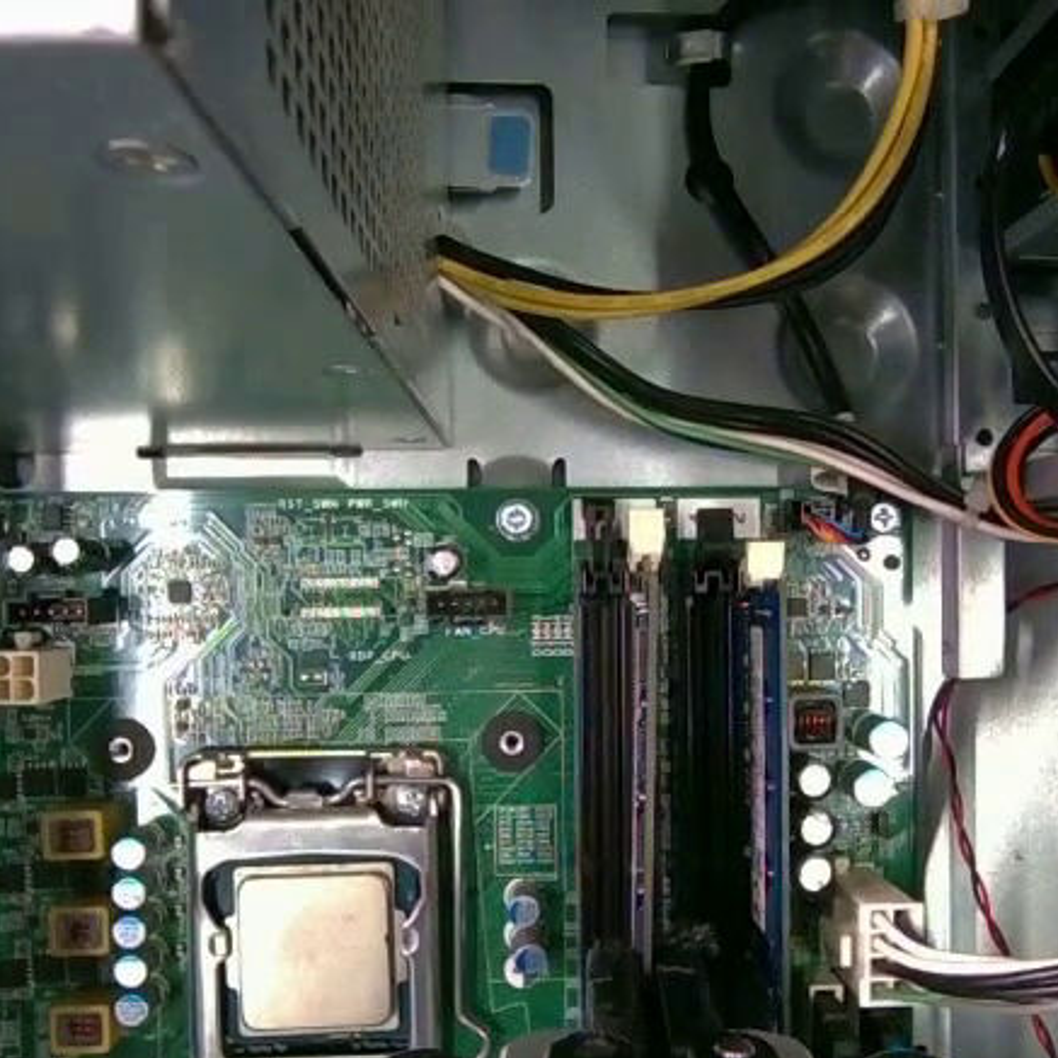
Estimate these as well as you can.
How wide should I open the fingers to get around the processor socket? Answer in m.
0.030

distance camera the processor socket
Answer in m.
0.182

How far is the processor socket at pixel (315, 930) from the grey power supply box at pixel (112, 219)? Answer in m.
0.147

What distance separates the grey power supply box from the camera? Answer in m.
0.068

